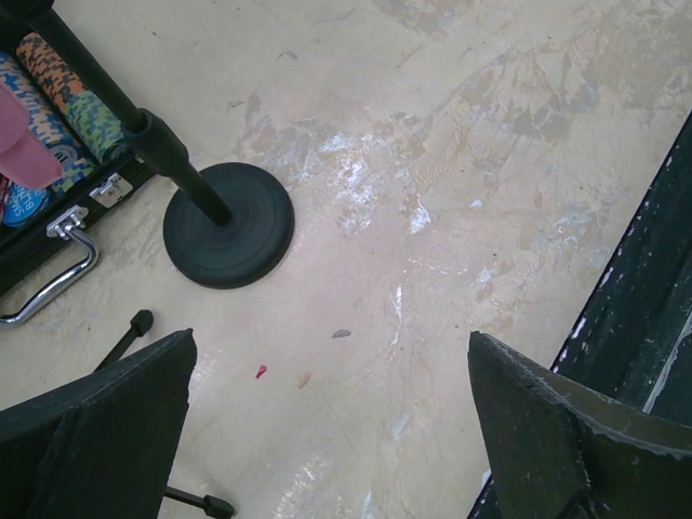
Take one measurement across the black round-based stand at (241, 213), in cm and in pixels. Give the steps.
Real size ≈ 10.7 cm
Opposite edges: (182, 273), (275, 180)
Size in the image = √((275 − 182)² + (273 − 180)²) = 132 px
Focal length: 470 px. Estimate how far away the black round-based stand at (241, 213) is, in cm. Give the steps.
Depth = focal length × real size ÷ size in the image = 470 × 10.7 ÷ 132 = 38.1 cm
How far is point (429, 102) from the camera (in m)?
0.410
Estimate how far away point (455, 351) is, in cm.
34.3
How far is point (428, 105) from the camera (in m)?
0.408
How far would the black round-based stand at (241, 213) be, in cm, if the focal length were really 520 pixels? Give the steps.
Depth = focal length × real size ÷ size in the image = 520 × 10.7 ÷ 132 = 42.2 cm
